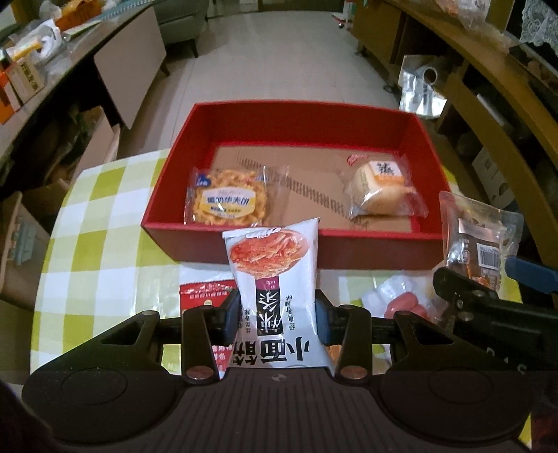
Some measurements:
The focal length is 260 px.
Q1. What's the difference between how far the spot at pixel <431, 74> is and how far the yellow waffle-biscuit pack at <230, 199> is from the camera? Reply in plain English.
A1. About 30.9 centimeters further away.

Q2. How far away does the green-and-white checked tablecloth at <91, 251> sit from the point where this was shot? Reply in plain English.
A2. I'd say 26.6 centimeters.

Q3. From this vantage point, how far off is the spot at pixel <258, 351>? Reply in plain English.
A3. 12.4 centimeters.

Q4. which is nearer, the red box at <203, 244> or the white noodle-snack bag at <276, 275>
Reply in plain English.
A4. The closer one is the white noodle-snack bag.

